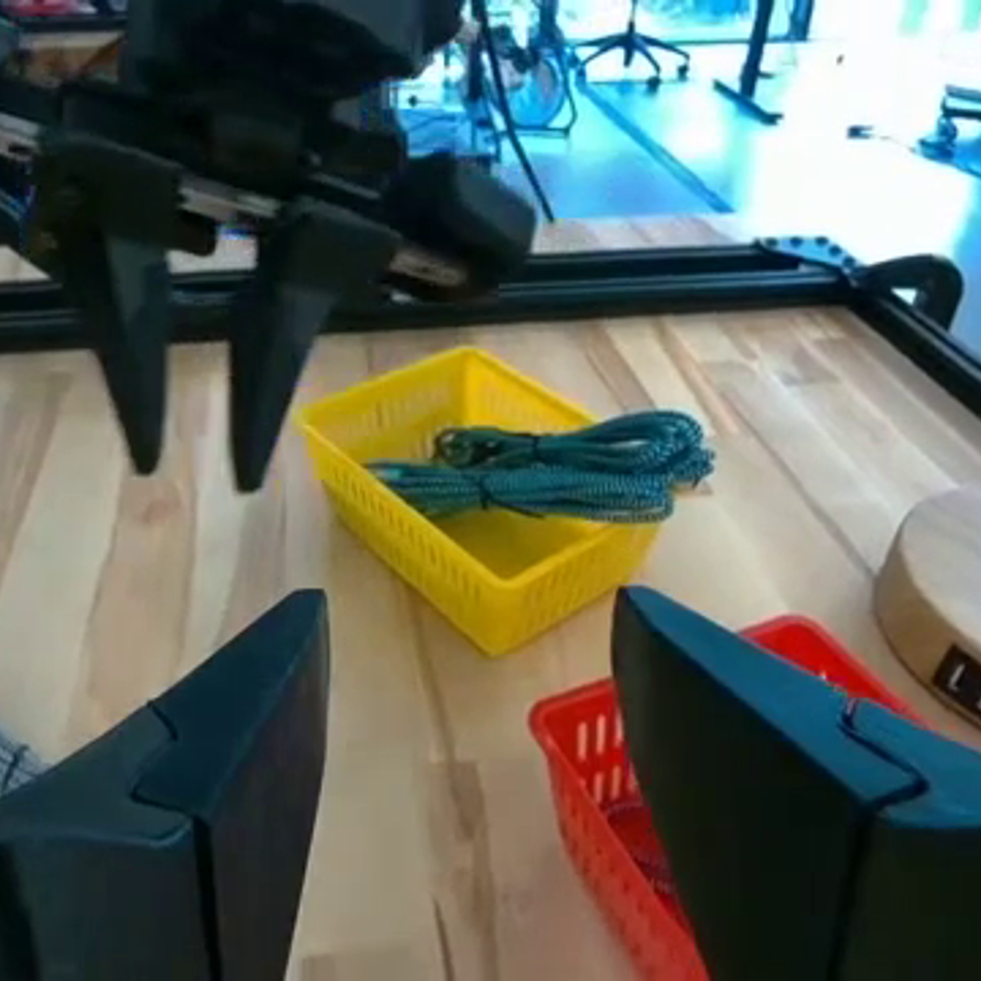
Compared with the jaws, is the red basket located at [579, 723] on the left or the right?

right

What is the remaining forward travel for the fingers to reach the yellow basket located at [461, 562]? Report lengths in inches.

About 8.4 inches along the axis.

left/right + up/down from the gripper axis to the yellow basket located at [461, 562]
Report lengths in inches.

Shift 0.4 inches right and 3.6 inches down.

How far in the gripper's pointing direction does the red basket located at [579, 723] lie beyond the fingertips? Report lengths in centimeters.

Around 14.1 centimeters forward.

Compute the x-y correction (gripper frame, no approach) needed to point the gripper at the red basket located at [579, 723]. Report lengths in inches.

Shift 1.7 inches right and 4.5 inches down.

